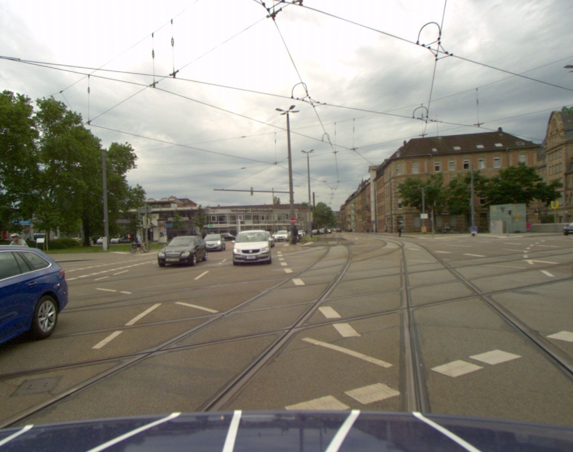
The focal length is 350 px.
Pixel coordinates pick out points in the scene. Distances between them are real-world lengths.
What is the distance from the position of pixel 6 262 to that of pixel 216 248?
2381cm

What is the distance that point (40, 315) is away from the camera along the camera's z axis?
4678mm

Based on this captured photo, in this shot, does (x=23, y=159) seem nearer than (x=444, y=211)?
Yes

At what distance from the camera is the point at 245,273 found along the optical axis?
535 inches

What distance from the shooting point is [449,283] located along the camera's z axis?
10092mm

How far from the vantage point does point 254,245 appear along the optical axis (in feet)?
53.4

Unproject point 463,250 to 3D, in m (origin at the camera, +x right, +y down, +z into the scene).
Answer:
(9.24, 1.37, 20.27)

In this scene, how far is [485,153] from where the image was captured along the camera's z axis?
241 ft

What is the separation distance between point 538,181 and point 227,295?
70217 millimetres

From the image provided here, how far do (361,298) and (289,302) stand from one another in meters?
1.71

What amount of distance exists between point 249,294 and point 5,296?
18.3ft

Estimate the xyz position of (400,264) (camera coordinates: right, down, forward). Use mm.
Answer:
(4392, 1573, 14700)

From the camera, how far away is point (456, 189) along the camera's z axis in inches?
2684

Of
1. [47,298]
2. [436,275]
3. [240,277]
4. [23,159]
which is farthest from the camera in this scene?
[23,159]

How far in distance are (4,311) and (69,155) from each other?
45.1 meters

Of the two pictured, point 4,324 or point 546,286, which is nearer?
point 4,324

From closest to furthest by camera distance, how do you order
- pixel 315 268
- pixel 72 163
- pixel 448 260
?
pixel 315 268
pixel 448 260
pixel 72 163

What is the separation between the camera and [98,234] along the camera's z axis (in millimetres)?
51849

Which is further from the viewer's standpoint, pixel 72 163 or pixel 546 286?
pixel 72 163

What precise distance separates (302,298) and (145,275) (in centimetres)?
787

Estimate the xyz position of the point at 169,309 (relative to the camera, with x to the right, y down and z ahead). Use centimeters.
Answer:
(-262, 184, 730)

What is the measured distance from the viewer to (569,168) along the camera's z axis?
8467 cm

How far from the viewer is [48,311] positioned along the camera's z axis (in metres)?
4.92
